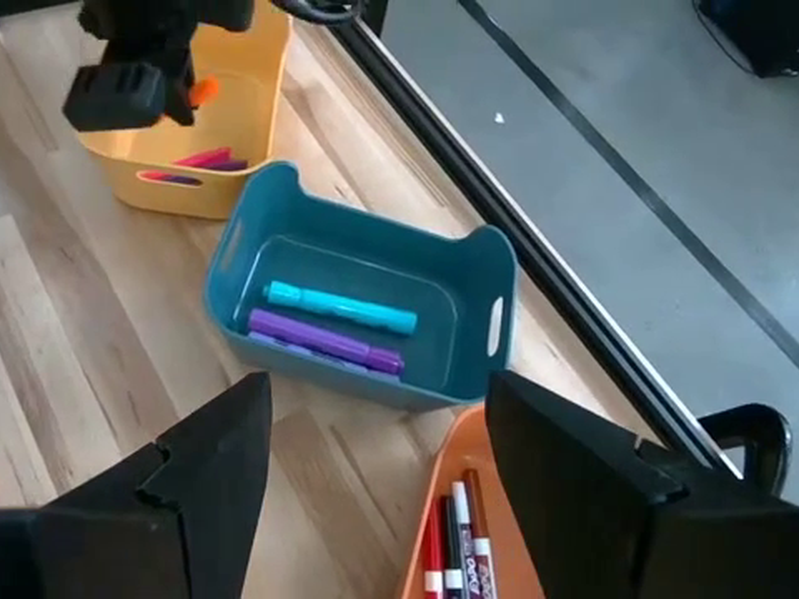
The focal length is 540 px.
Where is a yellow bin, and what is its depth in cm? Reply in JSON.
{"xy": [237, 57], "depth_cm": 51.2}
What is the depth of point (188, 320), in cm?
41.1
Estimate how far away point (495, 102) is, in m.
1.852
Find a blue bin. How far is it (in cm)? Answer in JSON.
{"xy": [300, 240], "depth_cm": 44.9}
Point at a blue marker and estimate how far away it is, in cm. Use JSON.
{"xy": [382, 316], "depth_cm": 41.9}
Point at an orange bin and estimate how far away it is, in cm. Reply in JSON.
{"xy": [466, 455], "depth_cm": 39.1}
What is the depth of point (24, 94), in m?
0.476
